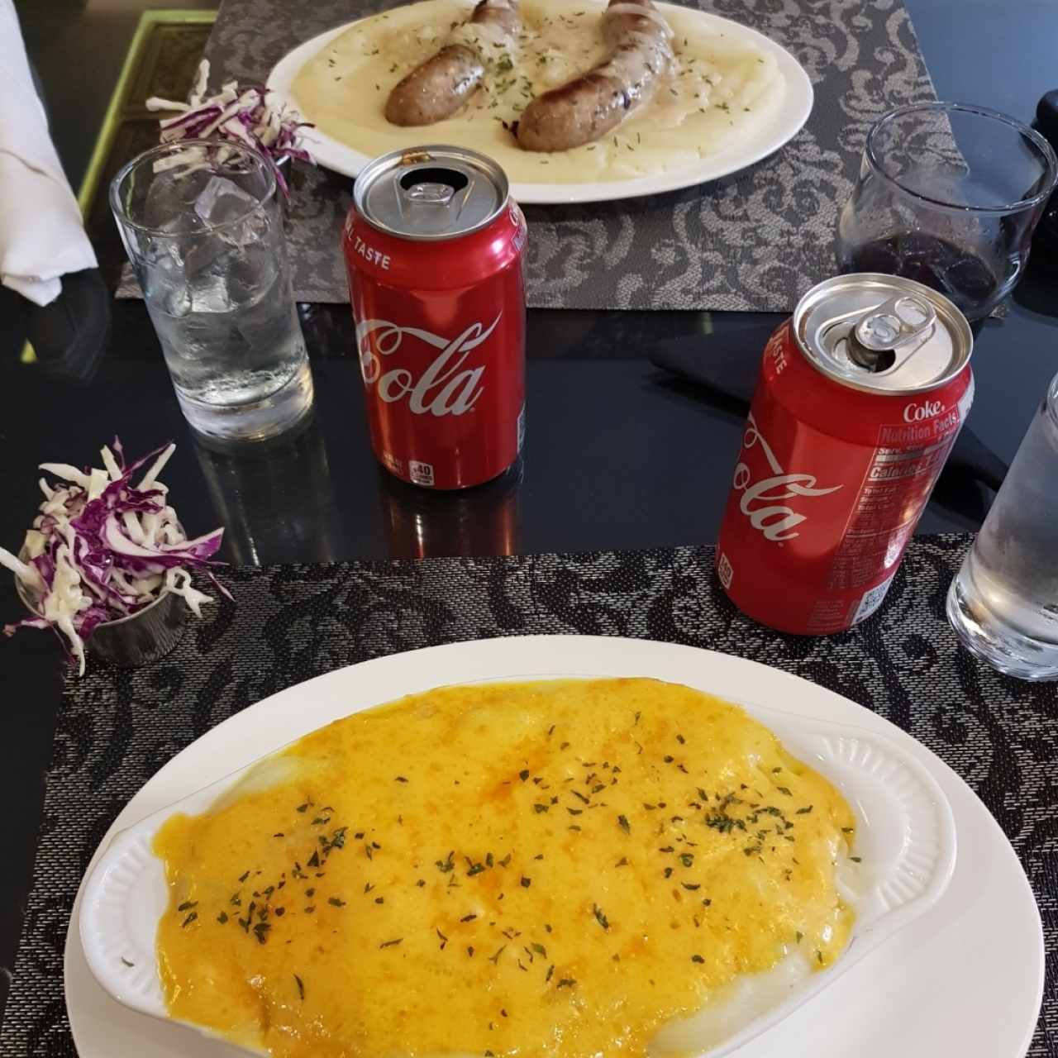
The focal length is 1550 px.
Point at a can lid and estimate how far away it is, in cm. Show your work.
Pixel: (883, 333)
Edges: (793, 316), (971, 350)
Apparent span = sqrt((971 - 793)^2 + (350 - 316)^2) = 181 px
Actual span: about 5.8 cm
Depth = focal length * actual span / apparent span = 1550 * 5.8 / 181 = 49.7 cm
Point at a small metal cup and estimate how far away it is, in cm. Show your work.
Pixel: (131, 630)
Edges: (26, 607), (182, 634)
Apparent span = sqrt((182 - 26)^2 + (634 - 607)^2) = 158 px
Actual span: about 5.6 cm
Depth = focal length * actual span / apparent span = 1550 * 5.6 / 158 = 54.9 cm
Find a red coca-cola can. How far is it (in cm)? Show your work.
Pixel: (843, 450)
Edges: (777, 626), (907, 279)
Apparent span = sqrt((907 - 777)^2 + (626 - 279)^2) = 371 px
Actual span: about 12.1 cm
Depth = focal length * actual span / apparent span = 1550 * 12.1 / 371 = 50.6 cm
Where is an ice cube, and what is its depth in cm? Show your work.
Pixel: (172, 203)
Edges: (167, 234), (177, 169)
Apparent span = sqrt((177 - 167)^2 + (234 - 169)^2) = 66 px
Actual span: about 2.6 cm
Depth = focal length * actual span / apparent span = 1550 * 2.6 / 66 = 61.1 cm
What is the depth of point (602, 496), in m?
0.613
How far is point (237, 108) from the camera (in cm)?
68.3
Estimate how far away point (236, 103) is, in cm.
68.7
